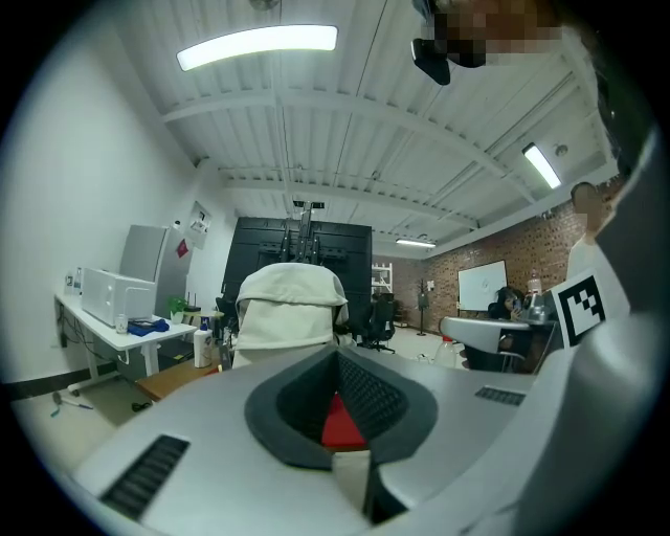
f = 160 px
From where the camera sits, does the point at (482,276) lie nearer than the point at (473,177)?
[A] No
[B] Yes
A
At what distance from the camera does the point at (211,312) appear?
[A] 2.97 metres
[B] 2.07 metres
B
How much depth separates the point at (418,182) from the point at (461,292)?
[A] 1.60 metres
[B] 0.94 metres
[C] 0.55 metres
B
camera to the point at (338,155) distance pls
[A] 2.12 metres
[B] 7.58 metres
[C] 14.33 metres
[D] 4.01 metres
A
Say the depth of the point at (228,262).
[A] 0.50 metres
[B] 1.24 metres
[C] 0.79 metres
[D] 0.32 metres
B
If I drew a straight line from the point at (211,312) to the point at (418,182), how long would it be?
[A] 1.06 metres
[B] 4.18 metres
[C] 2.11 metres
B
